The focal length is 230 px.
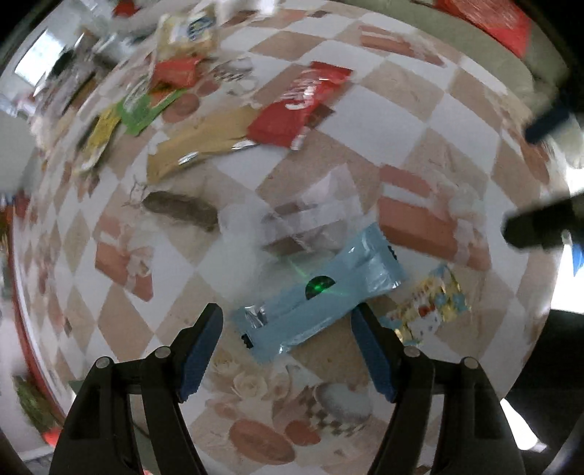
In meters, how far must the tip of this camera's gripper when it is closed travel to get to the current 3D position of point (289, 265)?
0.025

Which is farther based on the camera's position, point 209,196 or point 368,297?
point 209,196

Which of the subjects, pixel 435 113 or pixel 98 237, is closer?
pixel 435 113

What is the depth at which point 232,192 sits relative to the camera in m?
0.145

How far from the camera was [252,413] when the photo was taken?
0.121 meters

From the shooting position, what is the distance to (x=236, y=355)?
0.422 feet

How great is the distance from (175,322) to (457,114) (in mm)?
282

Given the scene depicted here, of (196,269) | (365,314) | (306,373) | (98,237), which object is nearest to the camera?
(365,314)

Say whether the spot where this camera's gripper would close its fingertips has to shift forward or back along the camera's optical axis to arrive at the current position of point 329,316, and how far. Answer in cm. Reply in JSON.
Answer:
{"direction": "back", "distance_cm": 2.1}

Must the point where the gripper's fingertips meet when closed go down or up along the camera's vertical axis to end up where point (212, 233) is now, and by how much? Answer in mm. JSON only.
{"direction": "up", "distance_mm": 45}

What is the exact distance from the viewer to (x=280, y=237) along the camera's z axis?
134 mm

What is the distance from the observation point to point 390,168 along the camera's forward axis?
0.129 meters

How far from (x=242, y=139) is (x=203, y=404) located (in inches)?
7.60

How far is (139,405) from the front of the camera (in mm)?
134

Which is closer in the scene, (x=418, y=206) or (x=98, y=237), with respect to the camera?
(x=418, y=206)

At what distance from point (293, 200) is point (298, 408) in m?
0.133

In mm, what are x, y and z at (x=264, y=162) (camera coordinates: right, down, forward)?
(-15, -59, 144)

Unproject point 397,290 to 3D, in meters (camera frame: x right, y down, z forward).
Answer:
(0.065, 0.024, 0.119)

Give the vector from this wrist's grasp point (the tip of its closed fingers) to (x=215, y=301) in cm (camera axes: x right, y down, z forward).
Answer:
(-4.5, -0.2, 0.5)

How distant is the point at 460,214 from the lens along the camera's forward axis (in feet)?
0.384

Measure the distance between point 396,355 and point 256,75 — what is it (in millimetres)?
230

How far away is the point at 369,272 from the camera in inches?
4.31

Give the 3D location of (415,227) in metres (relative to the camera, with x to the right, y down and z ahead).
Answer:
(0.079, -0.013, 0.122)

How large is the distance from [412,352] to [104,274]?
0.770 ft

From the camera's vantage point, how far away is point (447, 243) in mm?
116

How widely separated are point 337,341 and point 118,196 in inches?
8.75

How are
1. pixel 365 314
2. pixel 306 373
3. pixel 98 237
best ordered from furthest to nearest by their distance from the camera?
1. pixel 98 237
2. pixel 306 373
3. pixel 365 314
